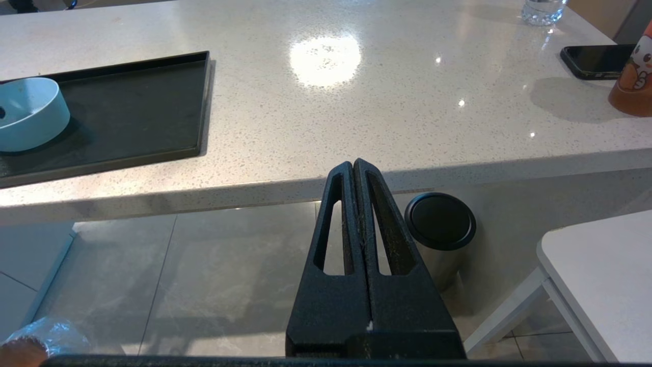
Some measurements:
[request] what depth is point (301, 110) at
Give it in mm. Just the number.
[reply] 463
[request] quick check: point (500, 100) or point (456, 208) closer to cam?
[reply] point (500, 100)
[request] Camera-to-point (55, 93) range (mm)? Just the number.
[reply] 460
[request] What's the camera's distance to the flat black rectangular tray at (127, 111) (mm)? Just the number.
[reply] 479
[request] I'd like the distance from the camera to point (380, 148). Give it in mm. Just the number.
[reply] 406
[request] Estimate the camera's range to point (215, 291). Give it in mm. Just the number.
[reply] 1160
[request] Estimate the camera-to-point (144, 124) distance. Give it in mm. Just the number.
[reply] 458
